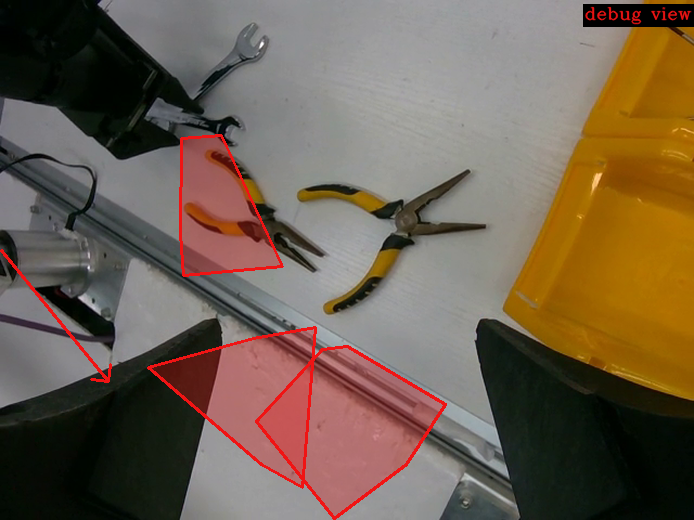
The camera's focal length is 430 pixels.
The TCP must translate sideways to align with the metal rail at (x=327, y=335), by 1.9 cm to the left.
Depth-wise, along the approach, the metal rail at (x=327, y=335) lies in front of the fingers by 12.3 cm.
